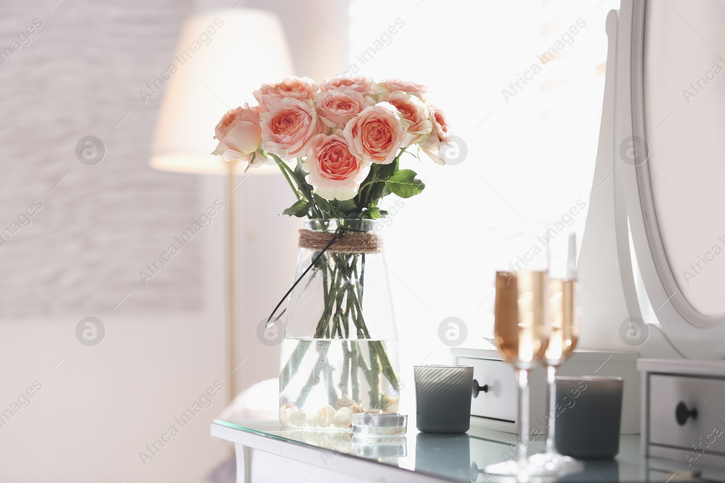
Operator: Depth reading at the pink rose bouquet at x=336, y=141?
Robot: 1.21 m
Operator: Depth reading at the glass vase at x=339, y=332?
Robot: 1.26 m
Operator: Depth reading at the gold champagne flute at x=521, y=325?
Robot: 0.99 m
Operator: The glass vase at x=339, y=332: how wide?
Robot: 0.13 m
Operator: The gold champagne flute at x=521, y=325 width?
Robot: 0.05 m
